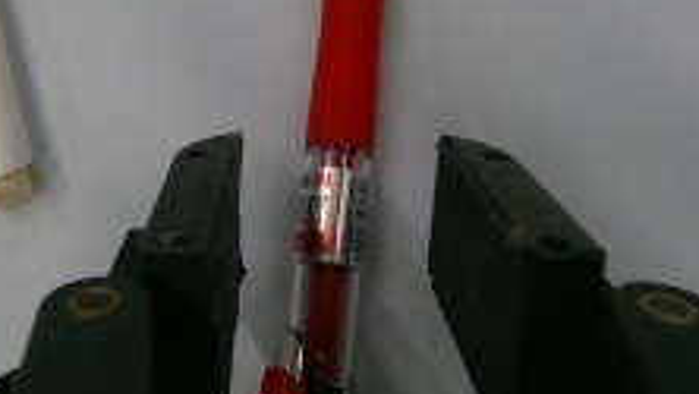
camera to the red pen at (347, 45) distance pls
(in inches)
4.7 inches
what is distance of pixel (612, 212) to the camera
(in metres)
0.124 metres
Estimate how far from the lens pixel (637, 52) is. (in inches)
5.1 inches
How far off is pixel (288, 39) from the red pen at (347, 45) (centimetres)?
1.5 centimetres
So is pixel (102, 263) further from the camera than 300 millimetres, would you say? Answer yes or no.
No
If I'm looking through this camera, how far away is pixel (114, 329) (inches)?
2.4 inches
